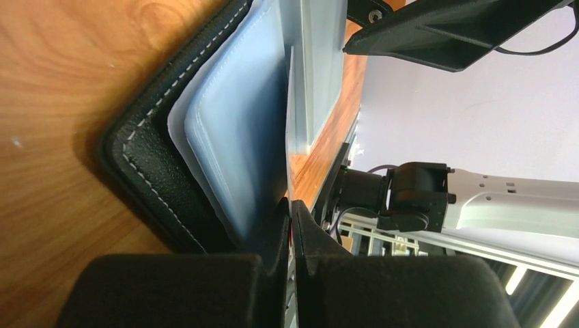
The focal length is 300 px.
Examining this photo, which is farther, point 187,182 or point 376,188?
point 376,188

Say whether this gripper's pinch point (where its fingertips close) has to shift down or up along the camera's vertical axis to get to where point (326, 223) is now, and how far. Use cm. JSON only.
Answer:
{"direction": "down", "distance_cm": 4.8}

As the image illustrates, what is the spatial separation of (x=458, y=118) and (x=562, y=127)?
0.607 feet

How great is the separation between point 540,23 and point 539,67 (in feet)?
0.25

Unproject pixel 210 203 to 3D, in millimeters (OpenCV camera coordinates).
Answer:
(-24, 10, 85)

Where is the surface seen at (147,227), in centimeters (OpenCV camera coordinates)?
(-3.6, 1.4, 7.1)

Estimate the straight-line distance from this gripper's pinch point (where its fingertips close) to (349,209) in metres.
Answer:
0.26

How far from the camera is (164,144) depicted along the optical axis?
0.203 feet

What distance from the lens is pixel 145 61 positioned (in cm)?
6.0

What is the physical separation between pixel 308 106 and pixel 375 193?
0.884 feet

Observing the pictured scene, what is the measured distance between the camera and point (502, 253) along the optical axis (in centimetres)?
68.5

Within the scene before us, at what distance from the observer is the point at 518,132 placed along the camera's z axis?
599mm

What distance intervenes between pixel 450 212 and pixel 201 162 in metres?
0.35

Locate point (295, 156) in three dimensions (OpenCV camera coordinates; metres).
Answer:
(0.001, -0.007, 0.195)

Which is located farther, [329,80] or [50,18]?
[329,80]

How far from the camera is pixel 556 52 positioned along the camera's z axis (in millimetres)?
527

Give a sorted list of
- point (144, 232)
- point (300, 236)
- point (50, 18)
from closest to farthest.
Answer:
1. point (50, 18)
2. point (144, 232)
3. point (300, 236)

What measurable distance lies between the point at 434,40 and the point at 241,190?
14.8 centimetres

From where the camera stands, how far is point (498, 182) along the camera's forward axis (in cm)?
35.2

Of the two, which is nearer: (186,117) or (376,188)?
(186,117)

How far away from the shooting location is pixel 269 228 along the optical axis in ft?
0.34

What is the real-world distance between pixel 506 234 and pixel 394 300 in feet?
2.70

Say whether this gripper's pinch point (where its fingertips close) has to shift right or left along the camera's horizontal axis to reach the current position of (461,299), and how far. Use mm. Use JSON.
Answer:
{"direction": "right", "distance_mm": 18}

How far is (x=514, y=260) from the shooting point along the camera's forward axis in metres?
0.68

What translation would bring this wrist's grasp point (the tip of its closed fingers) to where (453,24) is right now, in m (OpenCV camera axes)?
(0.086, -0.095, 0.007)

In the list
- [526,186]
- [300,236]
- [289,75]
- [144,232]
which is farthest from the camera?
[526,186]

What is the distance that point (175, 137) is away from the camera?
0.202ft
